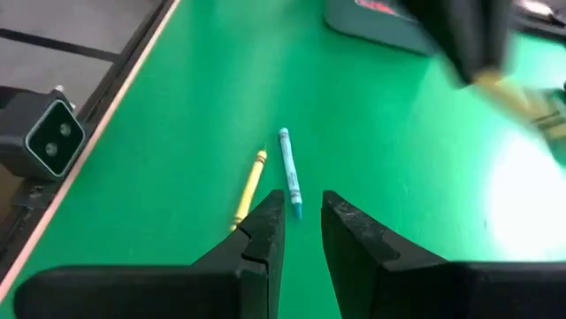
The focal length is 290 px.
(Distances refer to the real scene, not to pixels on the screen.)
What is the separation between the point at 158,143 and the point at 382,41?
33.4cm

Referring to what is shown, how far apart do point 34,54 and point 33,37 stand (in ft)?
0.48

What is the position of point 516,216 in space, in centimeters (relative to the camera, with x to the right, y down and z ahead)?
(22.9, 5.7, 27.6)

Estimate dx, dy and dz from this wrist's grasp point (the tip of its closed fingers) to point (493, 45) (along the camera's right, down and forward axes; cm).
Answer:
(8.4, -6.8, 1.8)

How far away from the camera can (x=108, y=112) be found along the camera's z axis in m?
0.25

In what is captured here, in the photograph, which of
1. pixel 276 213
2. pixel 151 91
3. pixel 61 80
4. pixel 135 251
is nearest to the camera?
pixel 276 213

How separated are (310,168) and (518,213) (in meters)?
0.21

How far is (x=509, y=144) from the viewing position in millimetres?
338

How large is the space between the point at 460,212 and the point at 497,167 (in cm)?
9.1

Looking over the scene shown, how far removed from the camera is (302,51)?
369mm

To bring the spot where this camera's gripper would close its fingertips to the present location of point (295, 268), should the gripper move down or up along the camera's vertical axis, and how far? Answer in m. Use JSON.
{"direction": "down", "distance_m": 0.062}

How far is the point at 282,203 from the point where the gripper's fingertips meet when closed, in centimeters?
1.9

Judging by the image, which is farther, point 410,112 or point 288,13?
point 288,13

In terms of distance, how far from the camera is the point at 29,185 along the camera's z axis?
201 millimetres

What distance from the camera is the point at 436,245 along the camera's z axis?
0.24 metres

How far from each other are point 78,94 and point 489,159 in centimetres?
155.2

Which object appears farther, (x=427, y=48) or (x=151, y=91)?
(x=427, y=48)

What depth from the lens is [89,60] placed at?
4.754ft

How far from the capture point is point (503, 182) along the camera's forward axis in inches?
11.80

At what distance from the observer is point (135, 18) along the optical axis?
1.74 m

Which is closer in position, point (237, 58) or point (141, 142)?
point (141, 142)

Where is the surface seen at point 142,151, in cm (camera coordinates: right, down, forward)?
(-11.6, -0.5, 24.0)

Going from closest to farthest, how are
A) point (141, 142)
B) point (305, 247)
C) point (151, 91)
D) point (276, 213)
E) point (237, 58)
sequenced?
1. point (276, 213)
2. point (305, 247)
3. point (141, 142)
4. point (151, 91)
5. point (237, 58)

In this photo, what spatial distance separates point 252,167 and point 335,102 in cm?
13.2

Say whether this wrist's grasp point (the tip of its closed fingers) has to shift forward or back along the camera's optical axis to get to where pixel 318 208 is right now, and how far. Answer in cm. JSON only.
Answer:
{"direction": "forward", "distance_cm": 13.1}

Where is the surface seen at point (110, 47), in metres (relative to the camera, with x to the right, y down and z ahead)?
(-0.922, -0.593, 1.538)

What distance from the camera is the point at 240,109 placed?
28.9cm
